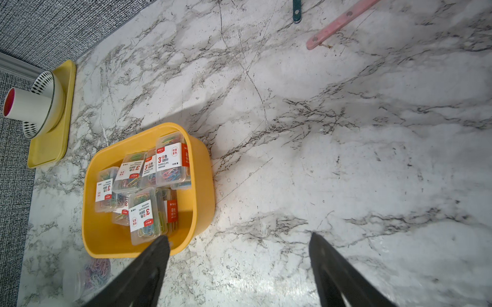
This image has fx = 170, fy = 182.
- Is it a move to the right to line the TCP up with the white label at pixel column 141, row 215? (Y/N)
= N
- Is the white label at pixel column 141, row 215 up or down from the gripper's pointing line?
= down
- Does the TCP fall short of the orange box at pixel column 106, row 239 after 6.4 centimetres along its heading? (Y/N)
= Y
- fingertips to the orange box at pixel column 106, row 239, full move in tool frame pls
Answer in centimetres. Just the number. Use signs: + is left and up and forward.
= (23.7, -18.2, 14.1)
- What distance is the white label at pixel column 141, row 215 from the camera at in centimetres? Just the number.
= 25.9
